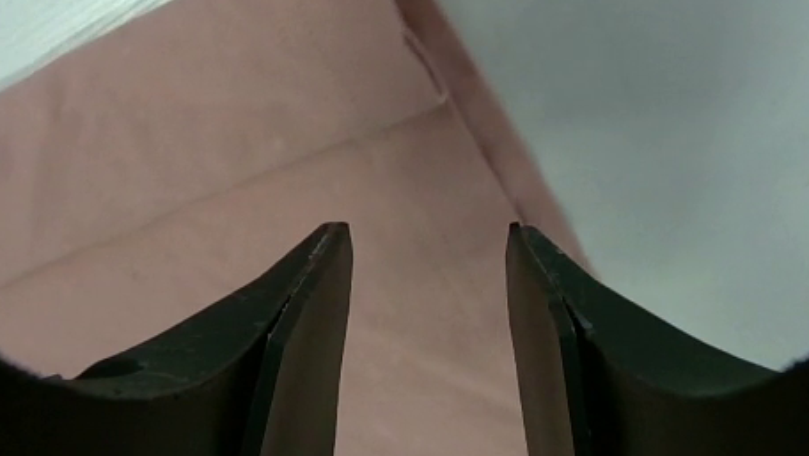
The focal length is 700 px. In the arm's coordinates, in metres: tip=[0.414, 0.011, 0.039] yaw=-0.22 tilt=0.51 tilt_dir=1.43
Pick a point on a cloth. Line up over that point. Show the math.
Cloth: pixel (298, 93)
Going straight down, the gripper lands at: (433, 176)
Error right in the picture ≈ -0.034 m
Error up in the picture ≈ 0.022 m
Picture right, in the arm's axes = (cos(yaw), sin(yaw)) = (cos(-0.22), sin(-0.22)) = (0.976, -0.218)
Picture up, in the arm's axes = (-sin(yaw), cos(yaw)) = (0.218, 0.976)
Move = error right * picture right + error up * picture up = -0.034 * (0.976, -0.218) + 0.022 * (0.218, 0.976) = (-0.028, 0.029) m
Target = tip + move = (0.414, 0.011) + (-0.028, 0.029) = (0.386, 0.040) m
Distance to move = sqrt((-0.028)^2 + 0.029^2) = 0.040 m
Already lined up (within 0.02 m)? 0.040 >= 0.02, so no
